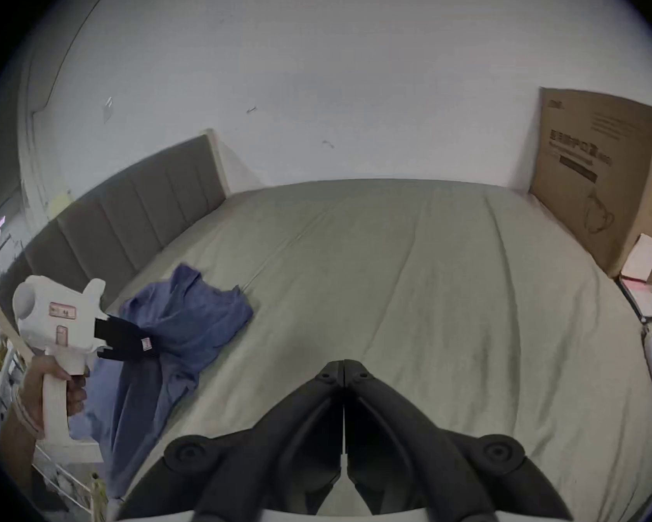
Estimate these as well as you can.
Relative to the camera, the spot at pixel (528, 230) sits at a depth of 43.8 centimeters.
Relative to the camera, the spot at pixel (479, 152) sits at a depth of 68.7 centimeters.
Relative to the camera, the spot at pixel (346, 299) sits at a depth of 36.4 centimeters.
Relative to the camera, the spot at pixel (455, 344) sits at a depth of 25.5 centimeters.
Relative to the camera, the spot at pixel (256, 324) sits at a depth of 35.1 centimeters.
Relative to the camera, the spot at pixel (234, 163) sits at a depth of 102.1 centimeters.
